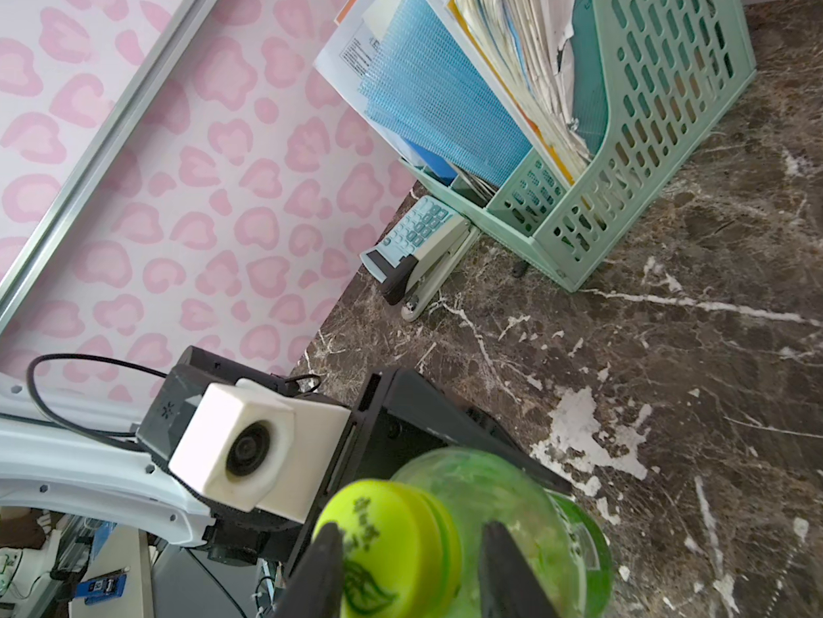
Input: please estimate depth for the yellow-green cap at pixel <402, 546>
Roughly is fine.
Output: 10 centimeters
